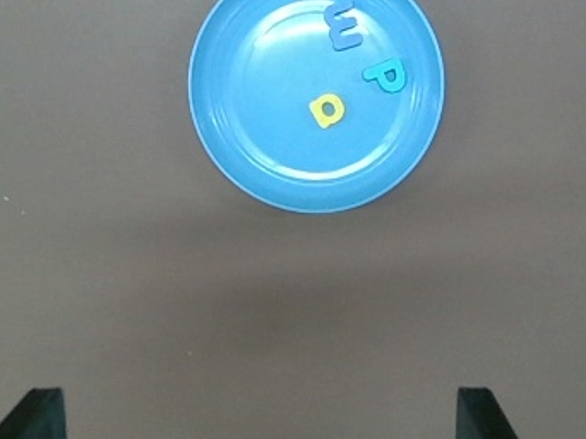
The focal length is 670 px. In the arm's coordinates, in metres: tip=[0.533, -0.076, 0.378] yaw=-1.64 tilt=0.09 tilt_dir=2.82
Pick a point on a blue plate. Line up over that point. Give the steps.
Blue plate: pixel (317, 67)
Going straight down, the gripper lands at: (302, 149)
Gap right in the picture ≈ 0.014 m
Gap up in the picture ≈ 0.064 m
Picture right, in the arm's axes = (cos(yaw), sin(yaw)) = (cos(-1.64), sin(-1.64)) = (-0.069, -0.998)
Picture up, in the arm's axes = (-sin(yaw), cos(yaw)) = (0.998, -0.069)
Move = gap right * picture right + gap up * picture up = 0.014 * (-0.069, -0.998) + 0.064 * (0.998, -0.069) = (0.063, -0.018) m
Target = tip + move = (0.533, -0.076) + (0.063, -0.018) = (0.596, -0.094) m
Distance to move = sqrt(0.063^2 + (-0.018)^2) = 0.066 m
Lined up already (within 0.02 m)? 0.066 >= 0.02, so no
